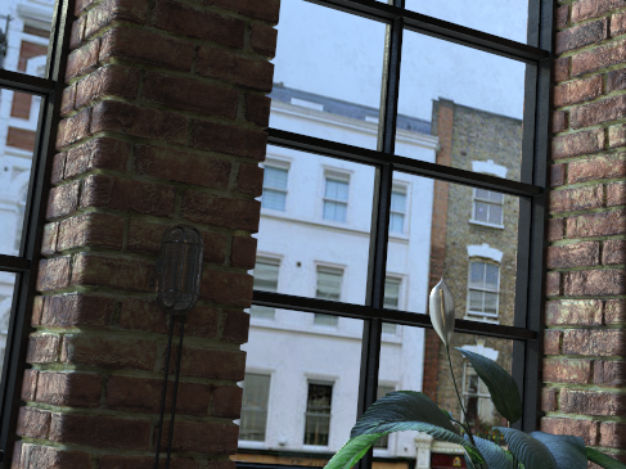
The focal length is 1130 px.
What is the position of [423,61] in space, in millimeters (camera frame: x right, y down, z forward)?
(257, -404, 2621)

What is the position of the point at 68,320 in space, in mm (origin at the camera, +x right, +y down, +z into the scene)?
(-404, 142, 1880)

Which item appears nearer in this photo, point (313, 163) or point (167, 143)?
point (167, 143)

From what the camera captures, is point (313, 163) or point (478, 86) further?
point (478, 86)

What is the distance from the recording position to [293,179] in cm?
241

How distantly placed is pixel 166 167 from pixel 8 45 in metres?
0.44

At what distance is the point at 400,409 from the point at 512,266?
720 millimetres

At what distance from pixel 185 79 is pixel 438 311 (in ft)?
2.36

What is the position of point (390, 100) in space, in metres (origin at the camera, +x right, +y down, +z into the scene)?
(0.17, -0.30, 2.55)

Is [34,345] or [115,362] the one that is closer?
[115,362]

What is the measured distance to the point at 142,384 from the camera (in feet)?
6.21

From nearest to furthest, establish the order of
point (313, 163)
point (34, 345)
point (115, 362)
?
point (115, 362) → point (34, 345) → point (313, 163)

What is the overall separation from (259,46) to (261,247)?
478 mm

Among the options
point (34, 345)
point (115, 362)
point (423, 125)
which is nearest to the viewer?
point (115, 362)

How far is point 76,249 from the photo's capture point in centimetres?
193

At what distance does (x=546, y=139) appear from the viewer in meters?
2.74

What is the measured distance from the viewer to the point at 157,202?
193 centimetres

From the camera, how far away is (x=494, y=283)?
8.77 ft

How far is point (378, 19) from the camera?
2.56m

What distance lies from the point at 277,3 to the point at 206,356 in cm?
66

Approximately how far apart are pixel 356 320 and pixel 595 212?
0.61 meters

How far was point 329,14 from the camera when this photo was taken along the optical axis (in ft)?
8.19

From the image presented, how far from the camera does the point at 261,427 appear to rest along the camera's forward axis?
2331 millimetres
